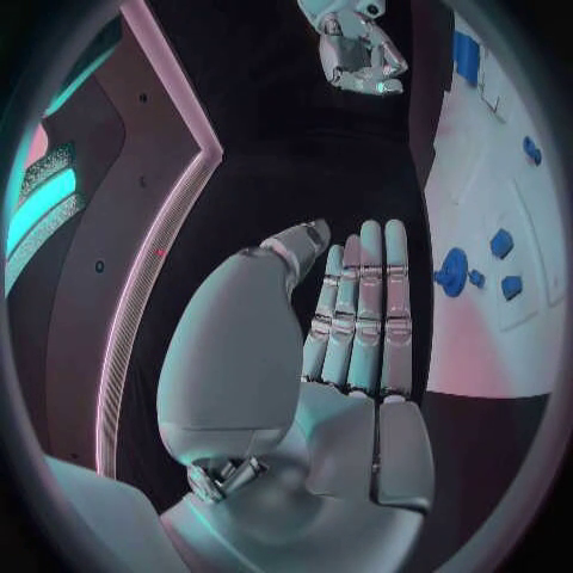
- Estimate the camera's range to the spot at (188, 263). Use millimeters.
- 1060 millimeters
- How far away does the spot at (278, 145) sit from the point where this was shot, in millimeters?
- 1053 millimeters
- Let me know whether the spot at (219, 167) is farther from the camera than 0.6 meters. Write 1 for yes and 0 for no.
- 1
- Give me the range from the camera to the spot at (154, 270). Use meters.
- 1.184 meters
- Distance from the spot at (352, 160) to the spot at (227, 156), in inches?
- 46.3 inches
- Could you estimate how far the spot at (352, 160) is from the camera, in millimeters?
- 766 millimeters
